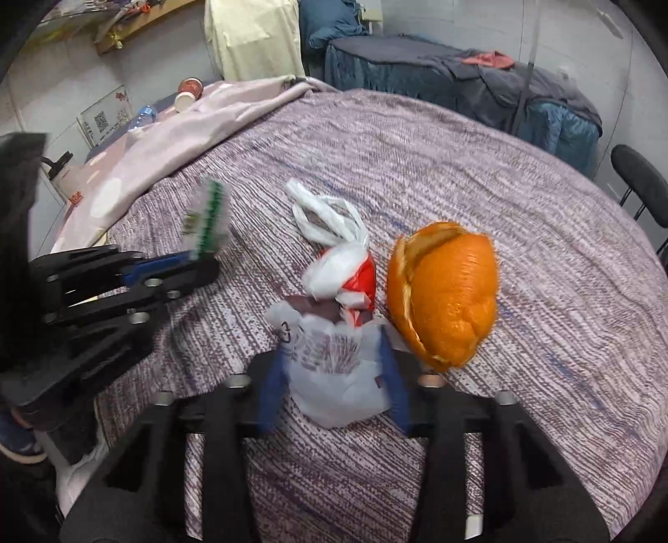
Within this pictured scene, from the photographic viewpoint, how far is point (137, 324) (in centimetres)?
8.0

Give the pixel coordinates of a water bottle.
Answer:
(140, 117)

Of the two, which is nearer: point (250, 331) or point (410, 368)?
point (410, 368)

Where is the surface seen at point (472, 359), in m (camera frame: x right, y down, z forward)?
(0.072, 0.047, 0.116)

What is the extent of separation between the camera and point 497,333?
11.7 centimetres

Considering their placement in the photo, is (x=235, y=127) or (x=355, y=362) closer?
(x=355, y=362)

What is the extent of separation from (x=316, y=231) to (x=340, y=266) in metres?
0.056

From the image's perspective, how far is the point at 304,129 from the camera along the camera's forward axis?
293 mm

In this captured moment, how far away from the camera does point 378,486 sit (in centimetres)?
8.8

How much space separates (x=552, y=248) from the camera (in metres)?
0.128

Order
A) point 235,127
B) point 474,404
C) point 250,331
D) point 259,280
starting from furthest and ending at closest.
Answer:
point 235,127
point 259,280
point 250,331
point 474,404

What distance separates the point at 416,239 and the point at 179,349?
5.77 inches

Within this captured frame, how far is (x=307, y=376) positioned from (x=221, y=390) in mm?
39

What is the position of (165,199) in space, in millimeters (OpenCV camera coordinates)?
(-205, -85, 252)

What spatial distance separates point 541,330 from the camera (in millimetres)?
108

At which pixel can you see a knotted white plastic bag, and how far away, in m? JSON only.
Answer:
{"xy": [334, 359], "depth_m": 0.099}

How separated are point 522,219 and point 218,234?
0.664 feet

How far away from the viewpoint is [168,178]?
0.964ft

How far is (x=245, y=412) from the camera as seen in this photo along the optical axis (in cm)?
6.6
